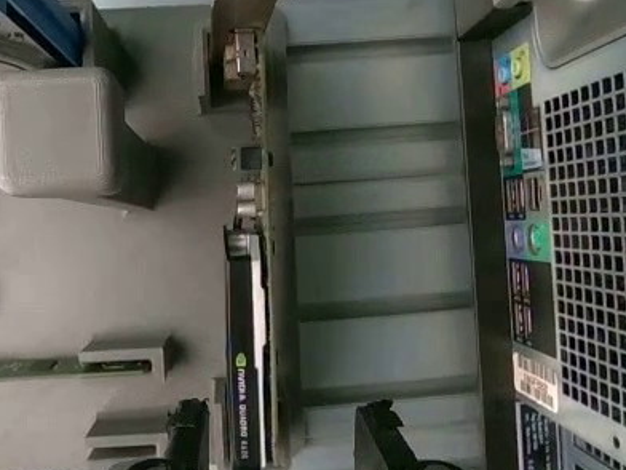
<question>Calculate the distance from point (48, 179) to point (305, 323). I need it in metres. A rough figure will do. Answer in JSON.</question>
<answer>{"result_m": 0.17}</answer>
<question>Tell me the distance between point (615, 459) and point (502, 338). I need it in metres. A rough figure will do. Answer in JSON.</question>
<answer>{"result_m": 0.08}</answer>
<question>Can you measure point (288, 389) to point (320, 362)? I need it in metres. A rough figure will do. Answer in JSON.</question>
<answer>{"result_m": 0.02}</answer>
